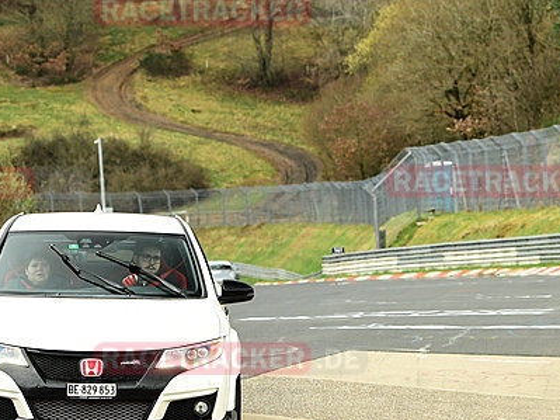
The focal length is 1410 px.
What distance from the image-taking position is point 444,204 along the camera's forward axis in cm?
6067

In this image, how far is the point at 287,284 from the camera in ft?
140

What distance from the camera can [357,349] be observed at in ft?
53.0

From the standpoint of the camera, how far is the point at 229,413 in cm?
878

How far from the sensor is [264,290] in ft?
124

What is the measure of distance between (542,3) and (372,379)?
53615mm

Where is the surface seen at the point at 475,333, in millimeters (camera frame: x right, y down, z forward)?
(2402, 1522, 17504)

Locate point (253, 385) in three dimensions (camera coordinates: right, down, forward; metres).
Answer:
(-0.24, 1.60, 12.87)

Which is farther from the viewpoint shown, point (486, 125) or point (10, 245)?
point (486, 125)

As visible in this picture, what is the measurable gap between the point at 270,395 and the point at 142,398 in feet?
12.7

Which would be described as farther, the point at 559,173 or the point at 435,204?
the point at 435,204

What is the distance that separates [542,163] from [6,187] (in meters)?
19.6

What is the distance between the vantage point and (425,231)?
59326mm

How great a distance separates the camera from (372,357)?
1511 cm

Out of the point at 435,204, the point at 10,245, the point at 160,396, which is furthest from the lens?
the point at 435,204

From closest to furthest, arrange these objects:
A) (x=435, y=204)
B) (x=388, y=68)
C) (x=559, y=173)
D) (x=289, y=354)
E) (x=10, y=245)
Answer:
(x=10, y=245) → (x=289, y=354) → (x=559, y=173) → (x=435, y=204) → (x=388, y=68)

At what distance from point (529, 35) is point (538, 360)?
54.0 m

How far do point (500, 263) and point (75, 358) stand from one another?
119 feet

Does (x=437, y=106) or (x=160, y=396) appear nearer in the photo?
(x=160, y=396)

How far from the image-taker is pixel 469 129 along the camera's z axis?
68.0m

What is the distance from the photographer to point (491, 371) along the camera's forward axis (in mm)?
13724

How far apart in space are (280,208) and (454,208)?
19281 millimetres

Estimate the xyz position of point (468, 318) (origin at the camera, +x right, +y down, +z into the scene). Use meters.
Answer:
(2.63, 1.51, 19.90)
